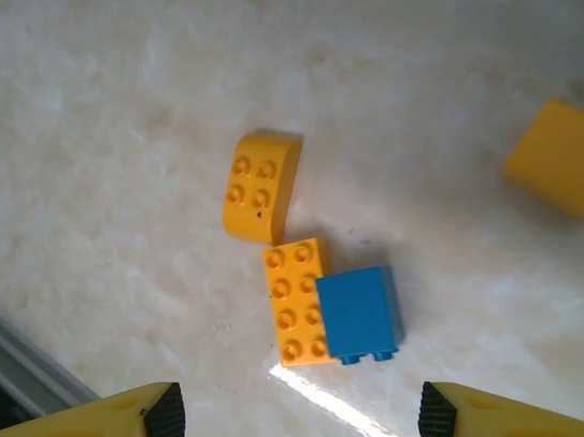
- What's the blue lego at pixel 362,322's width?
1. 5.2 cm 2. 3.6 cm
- 2
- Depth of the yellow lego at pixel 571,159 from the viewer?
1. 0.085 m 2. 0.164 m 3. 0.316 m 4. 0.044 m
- 2
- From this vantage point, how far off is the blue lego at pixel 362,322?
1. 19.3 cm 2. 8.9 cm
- 1
